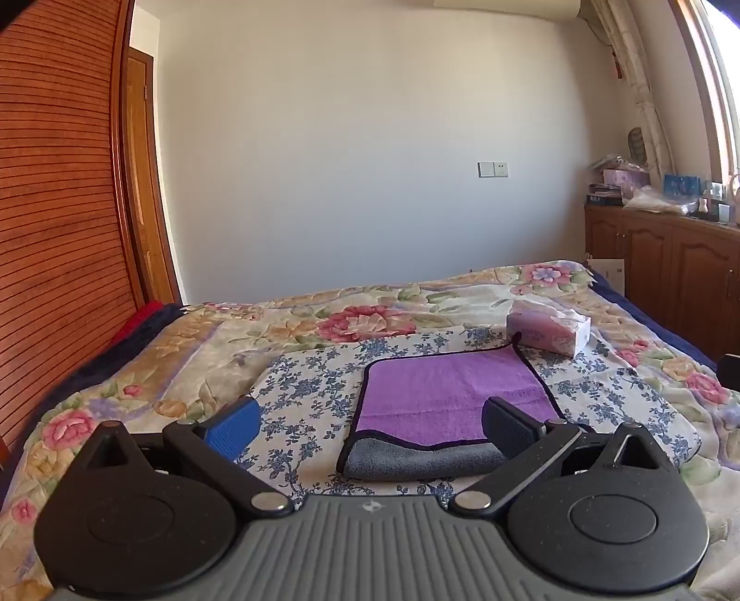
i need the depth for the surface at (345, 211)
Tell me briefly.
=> Measured from the camera, the surface at (345, 211) is 183.0 cm away.
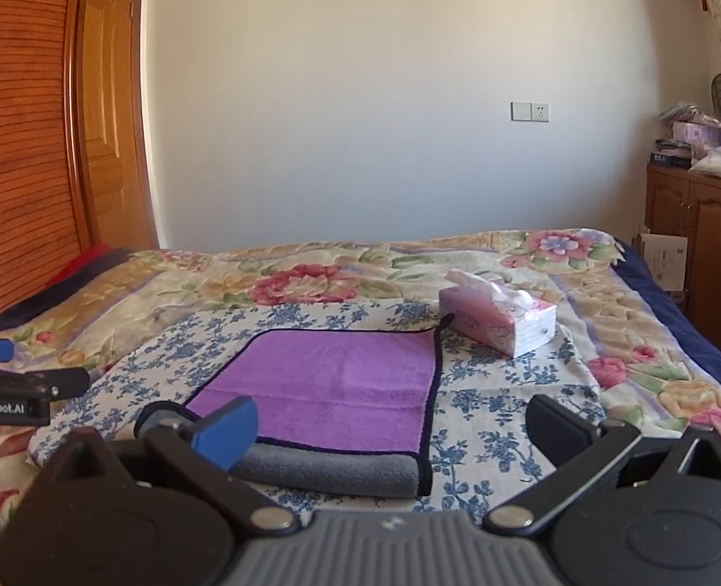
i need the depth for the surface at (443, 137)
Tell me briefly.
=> Measured from the camera, the surface at (443, 137) is 169.8 cm away.
